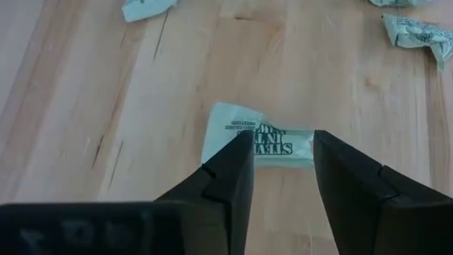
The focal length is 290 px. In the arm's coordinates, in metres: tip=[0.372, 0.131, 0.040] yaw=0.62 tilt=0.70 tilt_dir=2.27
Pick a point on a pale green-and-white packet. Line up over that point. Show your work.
Pale green-and-white packet: at (283, 145)
Where the gripper would land: (288, 159)
Gap right in the image ≈ -0.002 m
Gap up in the image ≈ 0.008 m
Image right, in the arm's axes = (cos(yaw), sin(yaw)) = (cos(0.62), sin(0.62)) = (0.814, 0.581)
Image up, in the arm's axes = (-sin(yaw), cos(yaw)) = (-0.581, 0.814)
Move = gap right × image right + gap up × image up = -0.002 × (0.814, 0.581) + 0.008 × (-0.581, 0.814) = (-0.006, 0.005) m
New position = tip + move = (0.372, 0.131) + (-0.006, 0.005) = (0.366, 0.136) m
Distance to move = √((-0.006)² + 0.005²) = 0.008 m
Lined up before the move (within 0.02 m)? 0.008 < 0.02, so yes
